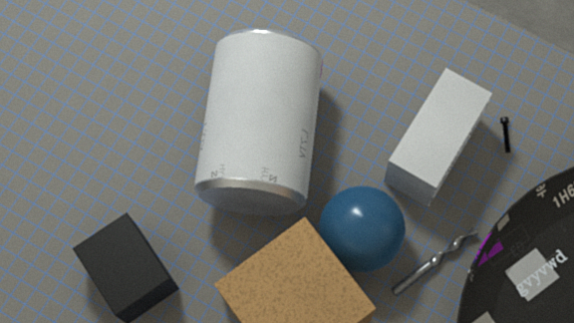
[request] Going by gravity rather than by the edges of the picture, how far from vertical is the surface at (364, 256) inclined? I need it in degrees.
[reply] 37
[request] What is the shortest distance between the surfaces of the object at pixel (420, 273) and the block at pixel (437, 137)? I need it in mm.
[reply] 29
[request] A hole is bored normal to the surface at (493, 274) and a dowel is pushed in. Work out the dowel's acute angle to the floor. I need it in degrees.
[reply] 55
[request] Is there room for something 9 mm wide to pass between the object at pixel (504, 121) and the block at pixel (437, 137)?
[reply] yes
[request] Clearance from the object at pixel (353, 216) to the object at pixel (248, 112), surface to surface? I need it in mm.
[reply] 12
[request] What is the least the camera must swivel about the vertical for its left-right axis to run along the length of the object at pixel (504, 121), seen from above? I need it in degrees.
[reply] 89
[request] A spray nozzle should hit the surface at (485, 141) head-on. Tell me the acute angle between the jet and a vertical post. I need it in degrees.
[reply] 0
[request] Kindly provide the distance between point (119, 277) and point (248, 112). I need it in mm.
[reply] 133
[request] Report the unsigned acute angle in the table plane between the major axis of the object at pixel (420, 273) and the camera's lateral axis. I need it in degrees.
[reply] 36
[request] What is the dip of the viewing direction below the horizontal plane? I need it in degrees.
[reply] 72
